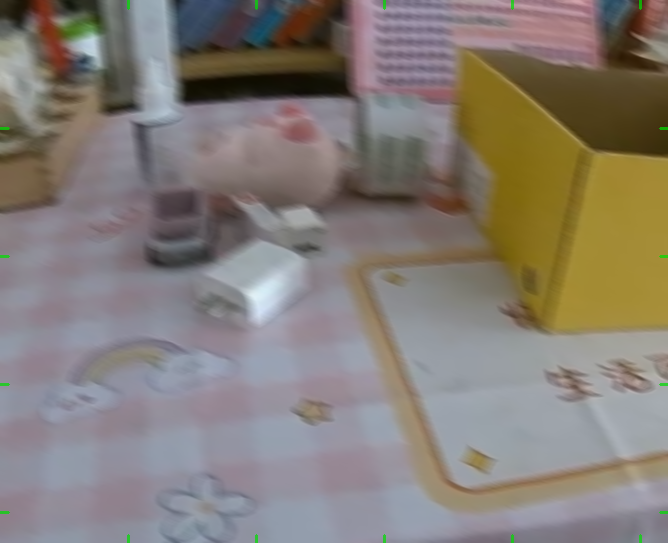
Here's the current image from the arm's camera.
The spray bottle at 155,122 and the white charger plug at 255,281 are 18.8 cm apart.
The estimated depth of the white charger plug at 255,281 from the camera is 37.4 cm.
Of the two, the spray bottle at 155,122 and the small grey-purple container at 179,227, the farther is the spray bottle.
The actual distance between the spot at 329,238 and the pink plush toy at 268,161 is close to 6.9 cm.
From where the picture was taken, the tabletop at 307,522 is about 26.7 cm away.
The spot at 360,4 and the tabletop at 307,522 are 61.5 cm apart.
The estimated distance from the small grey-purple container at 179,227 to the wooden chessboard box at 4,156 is 21.4 cm.
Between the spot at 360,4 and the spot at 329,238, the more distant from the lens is the spot at 360,4.
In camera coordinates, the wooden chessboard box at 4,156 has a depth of 51.2 cm.
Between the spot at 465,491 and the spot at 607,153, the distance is 18.5 cm.
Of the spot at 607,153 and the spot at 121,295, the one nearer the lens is the spot at 607,153.
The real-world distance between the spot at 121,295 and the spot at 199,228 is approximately 6.6 cm.
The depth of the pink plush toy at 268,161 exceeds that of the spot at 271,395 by 12.8 cm.
